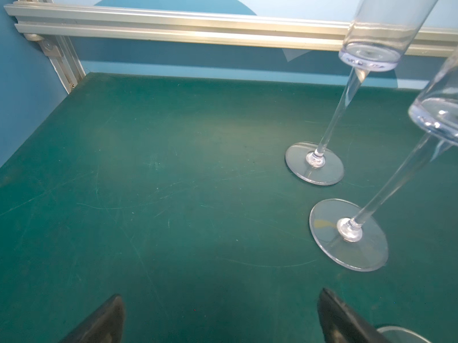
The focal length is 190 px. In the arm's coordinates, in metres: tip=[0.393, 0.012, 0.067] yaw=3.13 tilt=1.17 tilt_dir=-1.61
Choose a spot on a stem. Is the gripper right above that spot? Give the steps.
Stem: pixel (357, 76)
Going straight down, the gripper lands at: (213, 323)
Error right in the image: about 0.112 m
Error up in the image: about 0.142 m
Image right, in the arm's axes = (cos(yaw), sin(yaw)) = (cos(3.13), sin(3.13)) = (-1.000, 0.012)
Image up, in the arm's axes = (-sin(yaw), cos(yaw)) = (-0.012, -1.000)
Move = error right * image right + error up * image up = 0.112 * (-1.000, 0.012) + 0.142 * (-0.012, -1.000) = (-0.114, -0.141) m
New position = tip + move = (0.393, 0.012) + (-0.114, -0.141) = (0.279, -0.129) m
Length of the move = sqrt((-0.114)^2 + (-0.141)^2) = 0.181 m
Lined up (within 0.02 m)? 0.181 >= 0.02, so no
